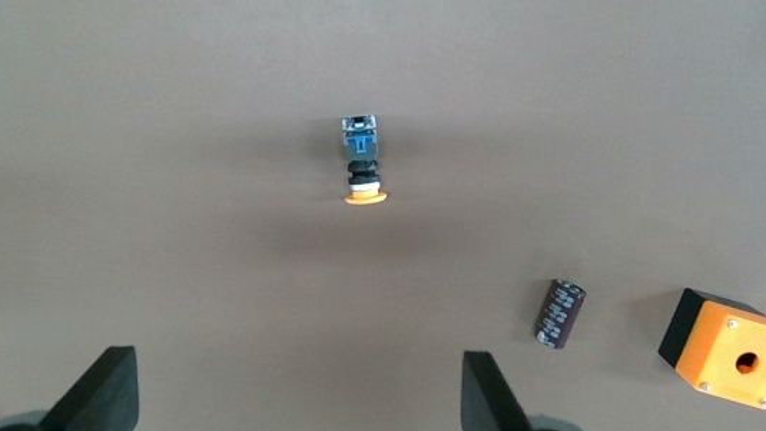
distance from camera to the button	507 millimetres
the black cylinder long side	67 millimetres
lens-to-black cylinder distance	533 millimetres
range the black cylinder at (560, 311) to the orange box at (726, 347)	144 millimetres
